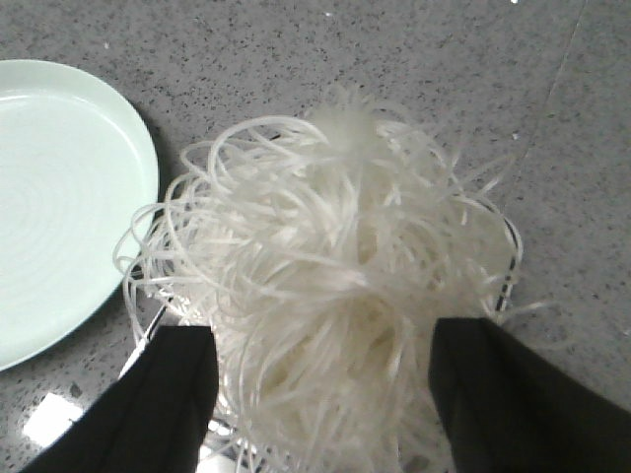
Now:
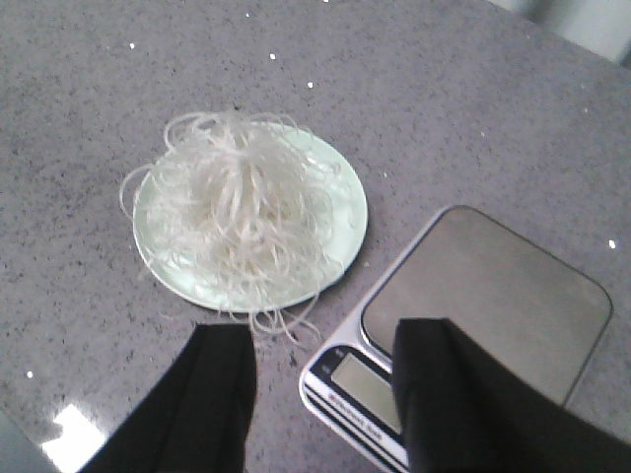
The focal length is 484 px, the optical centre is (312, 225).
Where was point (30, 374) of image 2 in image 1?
out of view
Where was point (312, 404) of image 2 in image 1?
out of view
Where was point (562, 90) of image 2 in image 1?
out of view
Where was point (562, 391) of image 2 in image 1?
hidden
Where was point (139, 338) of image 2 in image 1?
out of view
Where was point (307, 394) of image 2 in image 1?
out of view
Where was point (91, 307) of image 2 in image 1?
out of view
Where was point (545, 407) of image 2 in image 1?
on the gripper
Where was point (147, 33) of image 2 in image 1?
out of view
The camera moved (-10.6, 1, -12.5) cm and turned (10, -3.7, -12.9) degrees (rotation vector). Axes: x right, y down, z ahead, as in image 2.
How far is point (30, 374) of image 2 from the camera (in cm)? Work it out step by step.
Match in image 1: out of view, so can't triangulate
Depth by eye ≈ 32.9 cm
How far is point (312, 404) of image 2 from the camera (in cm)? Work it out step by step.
Match in image 1: out of view, so can't triangulate
Depth by eye ≈ 31.2 cm
